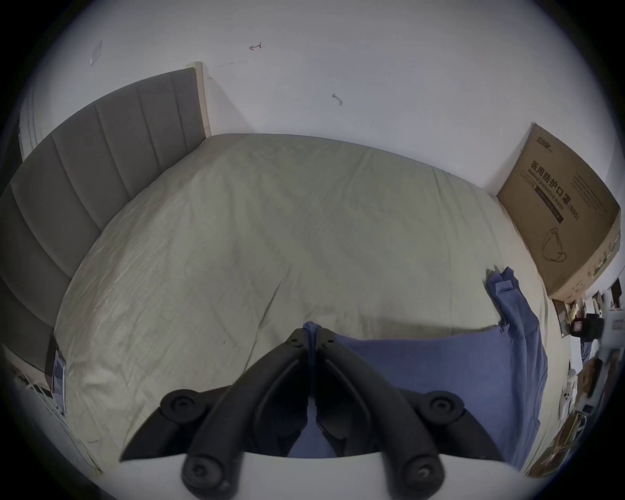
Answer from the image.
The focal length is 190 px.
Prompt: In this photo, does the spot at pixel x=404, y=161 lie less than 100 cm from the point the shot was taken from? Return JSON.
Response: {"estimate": true}

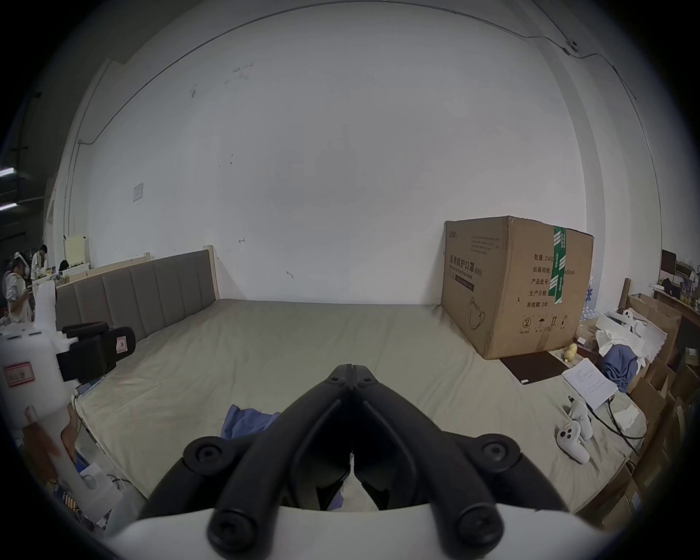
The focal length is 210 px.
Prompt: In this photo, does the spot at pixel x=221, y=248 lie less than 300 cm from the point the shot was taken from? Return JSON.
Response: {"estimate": true}

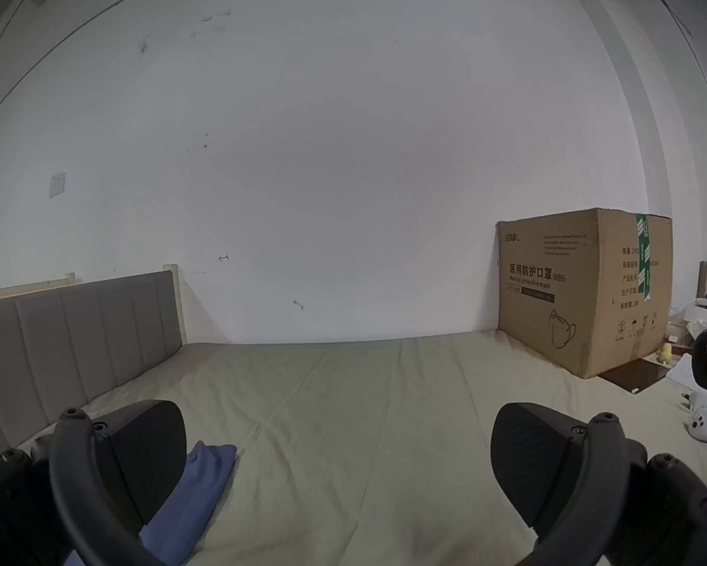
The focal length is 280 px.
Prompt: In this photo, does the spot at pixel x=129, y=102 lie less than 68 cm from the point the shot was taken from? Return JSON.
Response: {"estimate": false}

